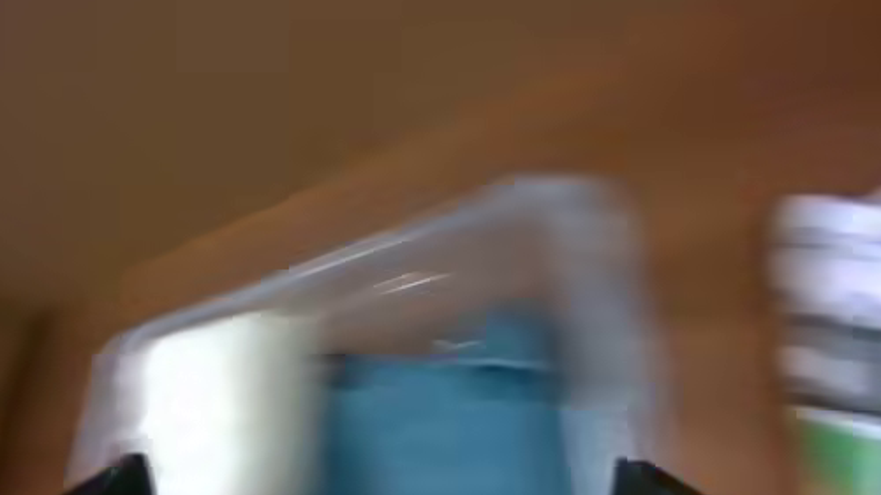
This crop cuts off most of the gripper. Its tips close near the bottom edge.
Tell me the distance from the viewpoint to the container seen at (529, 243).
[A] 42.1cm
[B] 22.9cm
[A] 42.1cm

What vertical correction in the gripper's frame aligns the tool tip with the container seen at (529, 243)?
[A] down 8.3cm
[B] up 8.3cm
[A] down 8.3cm

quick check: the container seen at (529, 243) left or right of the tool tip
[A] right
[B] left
[A] right

